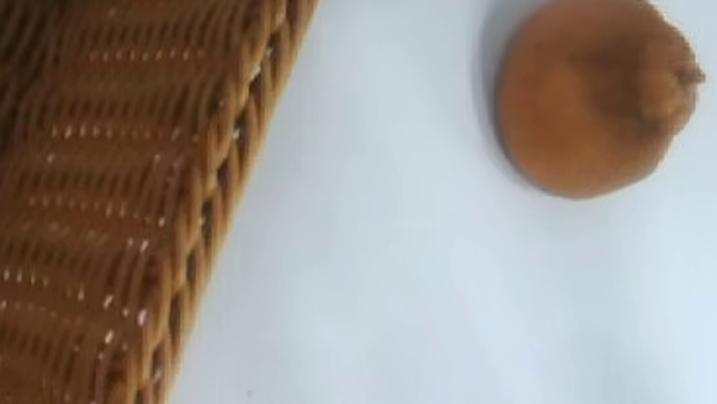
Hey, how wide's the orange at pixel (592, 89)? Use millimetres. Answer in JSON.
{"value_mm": 81}

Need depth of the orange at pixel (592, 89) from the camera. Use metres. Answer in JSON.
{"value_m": 0.419}

